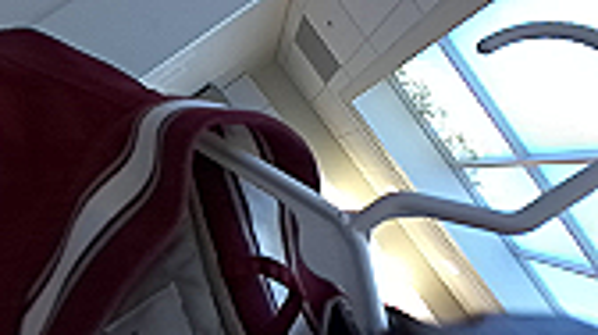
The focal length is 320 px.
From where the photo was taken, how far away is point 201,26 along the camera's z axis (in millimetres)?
355

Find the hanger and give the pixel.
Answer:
(293, 190)

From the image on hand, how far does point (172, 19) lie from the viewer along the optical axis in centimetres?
34.7

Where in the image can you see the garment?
(80, 179)
